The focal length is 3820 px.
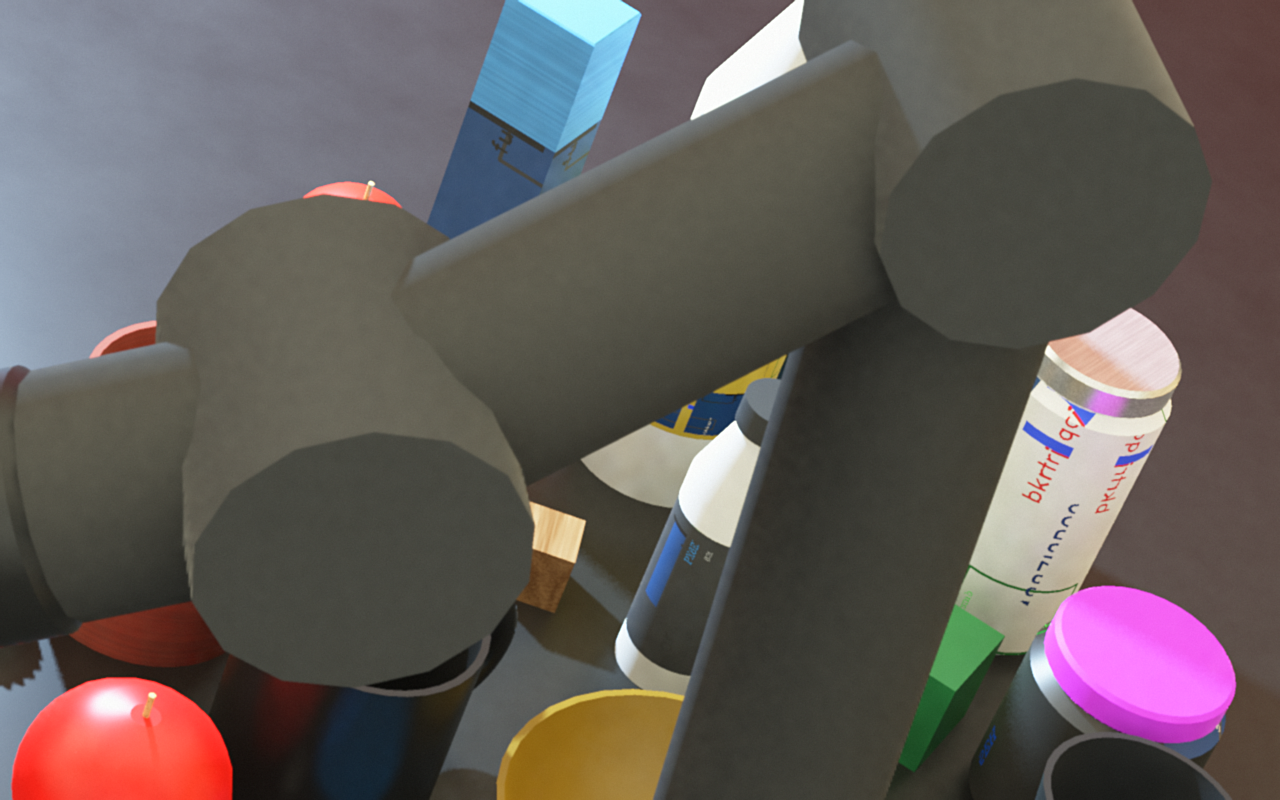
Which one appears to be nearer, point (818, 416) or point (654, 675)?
point (818, 416)

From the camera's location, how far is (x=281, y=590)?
0.877 m

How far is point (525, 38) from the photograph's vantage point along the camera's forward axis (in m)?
1.560

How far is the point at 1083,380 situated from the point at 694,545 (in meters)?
0.178

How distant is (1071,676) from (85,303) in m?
0.457

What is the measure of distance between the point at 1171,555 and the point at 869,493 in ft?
2.673

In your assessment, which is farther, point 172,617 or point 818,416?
point 172,617

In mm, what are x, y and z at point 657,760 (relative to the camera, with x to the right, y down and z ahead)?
(7, 142, 1502)

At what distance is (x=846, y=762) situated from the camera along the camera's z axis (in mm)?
1026

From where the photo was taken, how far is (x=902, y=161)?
0.879 m

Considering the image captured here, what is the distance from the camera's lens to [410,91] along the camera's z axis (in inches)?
72.95

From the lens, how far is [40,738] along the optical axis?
4.462ft

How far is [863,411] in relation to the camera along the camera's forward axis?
3.121ft

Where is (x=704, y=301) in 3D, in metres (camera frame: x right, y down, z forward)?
(0.015, -0.023, 0.888)

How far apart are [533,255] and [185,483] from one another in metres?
0.096

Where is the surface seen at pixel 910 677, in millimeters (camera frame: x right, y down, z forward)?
(72, 74, 1015)

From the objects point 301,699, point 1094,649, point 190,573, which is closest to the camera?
point 190,573

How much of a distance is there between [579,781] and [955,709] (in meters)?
0.184

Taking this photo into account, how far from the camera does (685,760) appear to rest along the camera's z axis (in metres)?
1.051

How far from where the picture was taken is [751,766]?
1.029 metres

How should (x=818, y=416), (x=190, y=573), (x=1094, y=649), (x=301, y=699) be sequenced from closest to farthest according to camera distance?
(x=190, y=573) → (x=818, y=416) → (x=301, y=699) → (x=1094, y=649)

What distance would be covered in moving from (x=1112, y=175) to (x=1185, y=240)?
0.030 metres

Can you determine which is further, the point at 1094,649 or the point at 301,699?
the point at 1094,649
